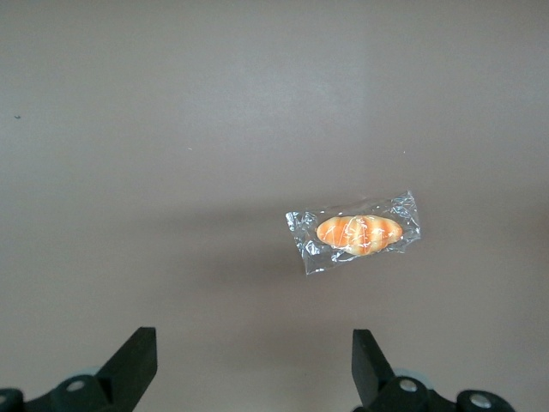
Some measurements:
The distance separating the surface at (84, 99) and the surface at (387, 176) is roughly 473 millimetres.
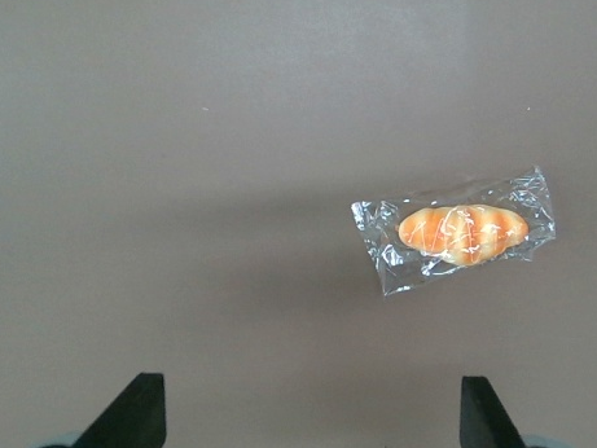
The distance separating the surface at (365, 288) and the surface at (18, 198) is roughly 376 millimetres.
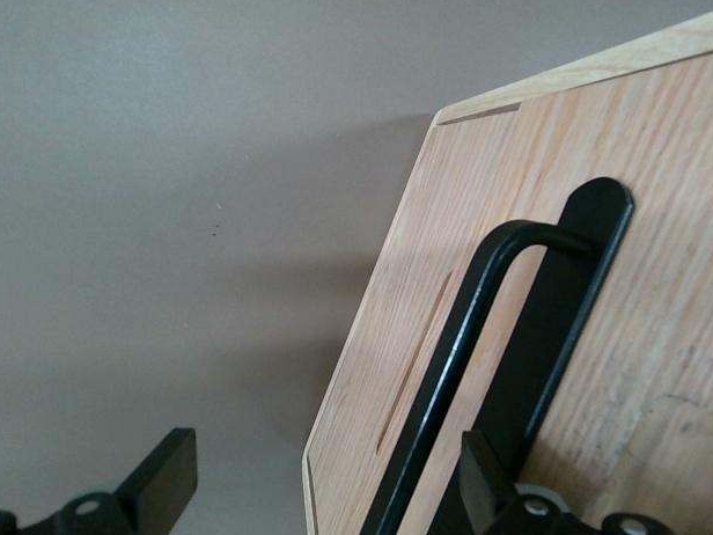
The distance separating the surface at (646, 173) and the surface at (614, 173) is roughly 14 millimetres.
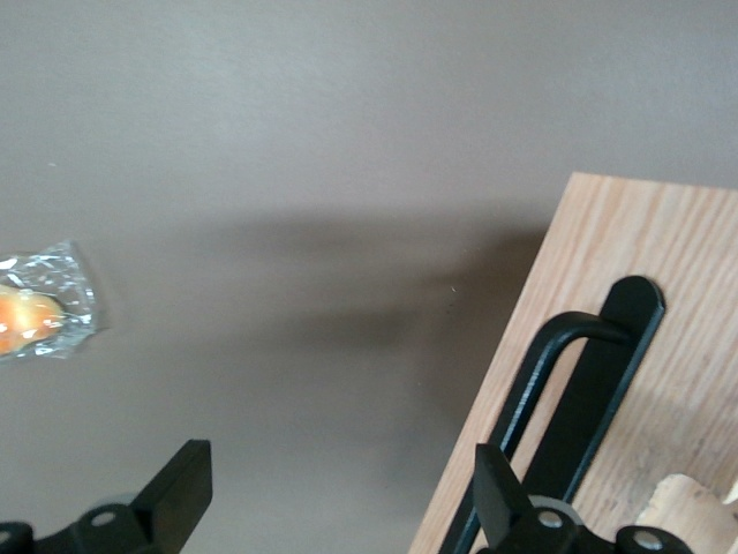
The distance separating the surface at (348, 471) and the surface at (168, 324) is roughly 243 millimetres.
